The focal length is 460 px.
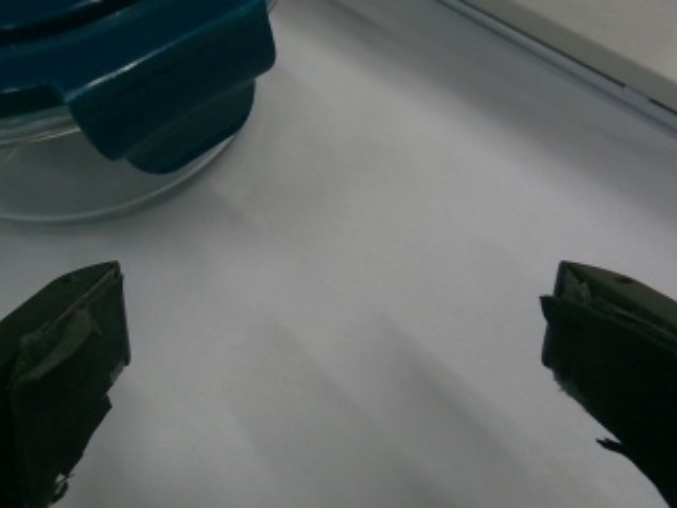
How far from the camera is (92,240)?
5.71 inches

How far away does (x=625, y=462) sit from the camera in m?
0.13

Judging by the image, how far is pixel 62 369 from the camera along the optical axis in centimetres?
6.4

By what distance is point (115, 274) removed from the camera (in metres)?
0.08

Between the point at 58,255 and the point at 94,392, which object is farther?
the point at 58,255

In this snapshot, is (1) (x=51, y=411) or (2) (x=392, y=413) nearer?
(1) (x=51, y=411)

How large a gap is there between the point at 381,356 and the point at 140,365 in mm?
69

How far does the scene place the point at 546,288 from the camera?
150 mm

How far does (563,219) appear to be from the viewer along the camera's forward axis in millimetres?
164

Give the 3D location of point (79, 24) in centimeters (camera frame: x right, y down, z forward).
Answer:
(-5.7, -5.0, 9.5)

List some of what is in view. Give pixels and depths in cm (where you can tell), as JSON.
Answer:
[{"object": "glass wall", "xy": [49, 180]}, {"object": "lid clip", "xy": [166, 89], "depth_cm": 9.7}]

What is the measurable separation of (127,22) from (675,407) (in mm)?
120

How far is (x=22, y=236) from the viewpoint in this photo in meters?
0.14

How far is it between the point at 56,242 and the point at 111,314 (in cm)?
8.5

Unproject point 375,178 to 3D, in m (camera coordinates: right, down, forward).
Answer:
(0.013, -0.027, 0.167)

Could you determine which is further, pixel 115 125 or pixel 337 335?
pixel 337 335

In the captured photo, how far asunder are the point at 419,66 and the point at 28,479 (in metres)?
0.19

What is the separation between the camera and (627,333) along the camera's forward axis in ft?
0.24
